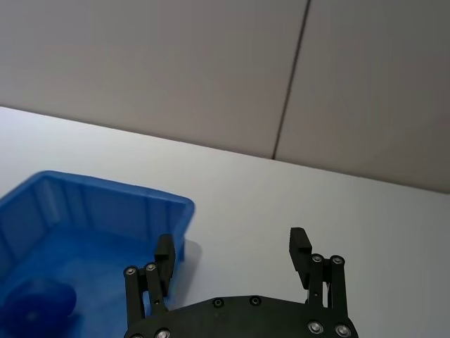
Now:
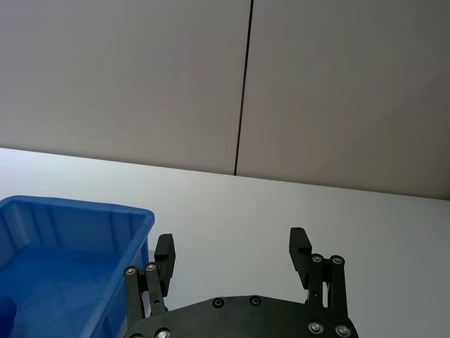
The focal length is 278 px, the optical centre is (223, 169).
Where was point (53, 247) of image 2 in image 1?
[84, 227]
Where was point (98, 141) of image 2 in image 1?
[131, 113]
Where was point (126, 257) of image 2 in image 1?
hidden
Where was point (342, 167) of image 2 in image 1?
[396, 160]
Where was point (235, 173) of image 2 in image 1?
[274, 157]
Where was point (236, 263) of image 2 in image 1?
[278, 261]
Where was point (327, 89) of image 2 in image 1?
[395, 69]
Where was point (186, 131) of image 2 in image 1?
[226, 108]
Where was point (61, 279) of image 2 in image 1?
[92, 263]
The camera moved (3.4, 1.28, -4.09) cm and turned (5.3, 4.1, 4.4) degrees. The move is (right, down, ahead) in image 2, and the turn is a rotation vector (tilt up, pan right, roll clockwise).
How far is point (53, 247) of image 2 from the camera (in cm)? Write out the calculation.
In image 1: (84, 227)
Lens distortion: small
Corrected for the turn = (84, 227) rotated by (-5.3, -4.1, -4.4) degrees = (60, 269)
Shift in y = 269 - 247 = 22 px
Pixels from centre = 269 - 169 = 100 px
Depth = (focal length * move down - pixels from centre * move ahead) / shift = (278 * 1.28 - 100 * (-4.09)) / 22 = (355.84 - (-409)) / 22 = 764.84 / 22 = 34.8 cm
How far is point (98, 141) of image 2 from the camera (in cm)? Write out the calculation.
In image 1: (131, 113)
Lens distortion: small
Corrected for the turn = (131, 113) rotated by (-5.3, -4.1, -4.4) degrees = (107, 146)
Shift in x = 107 - 98 = 9 px, too small to triangulate
Depth by eye: about 56.4 cm
